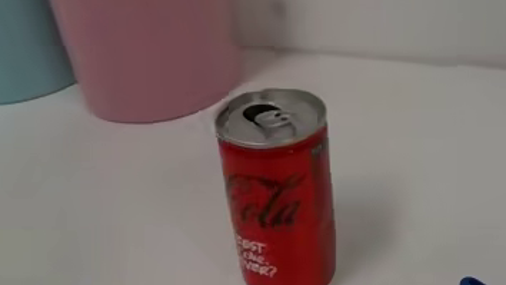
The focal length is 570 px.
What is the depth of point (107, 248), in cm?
35.3
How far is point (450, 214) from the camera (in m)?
0.337
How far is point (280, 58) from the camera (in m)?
0.559
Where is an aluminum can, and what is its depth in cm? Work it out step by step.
Position in the image: (275, 195)
Opposite edges: (228, 199), (331, 190)
Size in the image = sqrt((331 - 228)**2 + (199 - 190)**2) = 103 px
Physical size ~ 5.0 cm
Distance from the camera = focal length * physical size / size in the image = 570 * 5.0 / 103 = 27.7 cm
